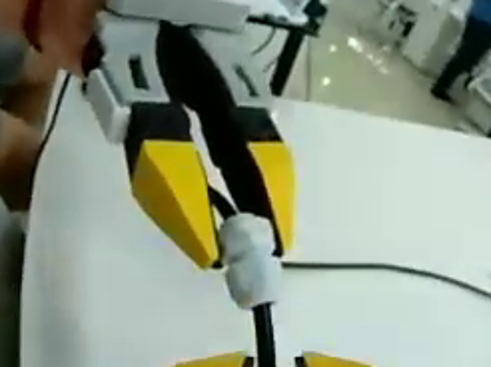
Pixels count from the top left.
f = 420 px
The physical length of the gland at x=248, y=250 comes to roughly 3 centimetres.
